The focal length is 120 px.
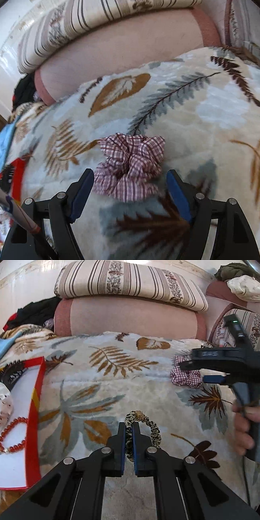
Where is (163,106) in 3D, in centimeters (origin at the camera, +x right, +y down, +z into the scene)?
(5.5, -3.9, 19.4)

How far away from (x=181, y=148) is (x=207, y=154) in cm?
3.5

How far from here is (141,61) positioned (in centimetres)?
35.7

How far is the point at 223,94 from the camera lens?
0.162 metres

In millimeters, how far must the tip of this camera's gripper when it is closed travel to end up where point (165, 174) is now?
41

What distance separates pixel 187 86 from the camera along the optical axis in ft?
0.664

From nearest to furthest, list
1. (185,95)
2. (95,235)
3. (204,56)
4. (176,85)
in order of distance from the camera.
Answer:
(95,235), (185,95), (176,85), (204,56)

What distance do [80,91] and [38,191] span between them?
12.32 inches

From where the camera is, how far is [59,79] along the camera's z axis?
39.3cm

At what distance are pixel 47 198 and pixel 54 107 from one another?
328 mm

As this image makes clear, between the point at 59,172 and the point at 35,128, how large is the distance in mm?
274

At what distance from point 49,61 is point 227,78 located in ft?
1.856

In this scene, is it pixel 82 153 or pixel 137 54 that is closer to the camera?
pixel 82 153

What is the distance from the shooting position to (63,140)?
0.766ft

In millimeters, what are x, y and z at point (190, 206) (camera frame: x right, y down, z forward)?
(40, 50, 62)

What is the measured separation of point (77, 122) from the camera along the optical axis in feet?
0.824

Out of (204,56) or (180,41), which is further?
(180,41)

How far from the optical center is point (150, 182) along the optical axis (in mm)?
133

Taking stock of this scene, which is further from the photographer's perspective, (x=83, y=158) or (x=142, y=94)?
(x=142, y=94)

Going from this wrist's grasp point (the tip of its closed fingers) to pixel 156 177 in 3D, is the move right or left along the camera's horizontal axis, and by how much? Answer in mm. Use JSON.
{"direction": "right", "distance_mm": 30}

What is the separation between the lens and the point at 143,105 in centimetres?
21.2

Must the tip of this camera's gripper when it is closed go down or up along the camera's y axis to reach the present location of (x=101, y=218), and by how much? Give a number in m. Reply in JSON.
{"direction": "down", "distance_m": 0.064}

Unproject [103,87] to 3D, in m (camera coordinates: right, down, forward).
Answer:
(-0.072, -0.116, 0.310)

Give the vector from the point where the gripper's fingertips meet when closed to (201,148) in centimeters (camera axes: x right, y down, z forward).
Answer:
(8.6, -2.4, 0.5)

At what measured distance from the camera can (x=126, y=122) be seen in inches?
7.92

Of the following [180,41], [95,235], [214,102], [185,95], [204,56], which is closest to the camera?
[95,235]

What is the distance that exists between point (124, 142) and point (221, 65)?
0.987 ft
